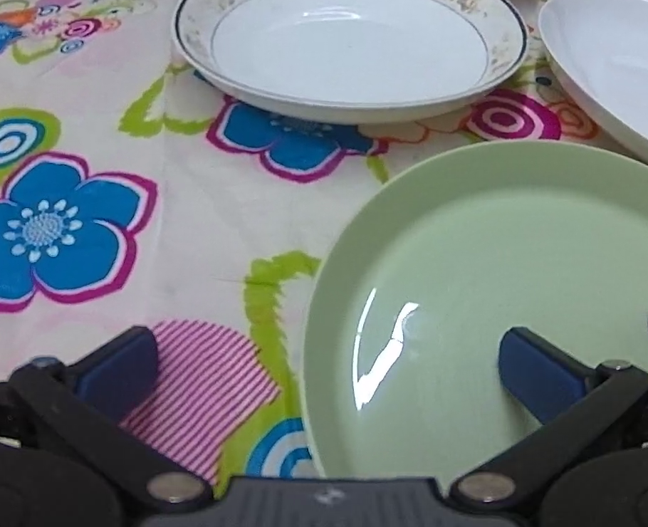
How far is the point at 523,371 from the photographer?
13.2cm

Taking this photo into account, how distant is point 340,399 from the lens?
0.144 metres

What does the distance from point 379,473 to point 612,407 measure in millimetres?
72

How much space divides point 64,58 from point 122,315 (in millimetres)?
182

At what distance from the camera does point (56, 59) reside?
0.258 m

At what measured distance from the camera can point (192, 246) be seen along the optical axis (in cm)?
18.2

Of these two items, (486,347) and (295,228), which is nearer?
(486,347)

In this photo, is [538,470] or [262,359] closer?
[538,470]

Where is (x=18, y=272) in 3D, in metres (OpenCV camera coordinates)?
(-0.112, 0.006, 0.171)

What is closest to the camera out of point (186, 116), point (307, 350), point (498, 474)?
point (498, 474)

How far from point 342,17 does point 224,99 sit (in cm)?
9.4

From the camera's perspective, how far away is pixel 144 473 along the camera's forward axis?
2.59 inches

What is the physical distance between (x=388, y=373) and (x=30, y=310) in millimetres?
121

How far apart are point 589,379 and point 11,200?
0.697ft

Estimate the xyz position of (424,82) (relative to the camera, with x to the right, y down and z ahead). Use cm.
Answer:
(4.9, -8.7, 24.3)

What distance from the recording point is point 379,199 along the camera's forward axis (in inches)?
6.71

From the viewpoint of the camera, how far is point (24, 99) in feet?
0.767

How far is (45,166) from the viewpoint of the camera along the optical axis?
204 millimetres

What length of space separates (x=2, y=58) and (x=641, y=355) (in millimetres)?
355

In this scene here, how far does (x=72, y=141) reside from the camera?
0.215 m

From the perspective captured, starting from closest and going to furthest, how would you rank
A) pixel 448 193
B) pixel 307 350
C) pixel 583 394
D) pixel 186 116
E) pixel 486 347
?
pixel 583 394, pixel 307 350, pixel 486 347, pixel 448 193, pixel 186 116

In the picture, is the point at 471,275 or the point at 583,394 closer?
the point at 583,394

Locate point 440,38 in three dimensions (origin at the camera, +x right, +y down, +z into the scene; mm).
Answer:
(63, -121, 263)
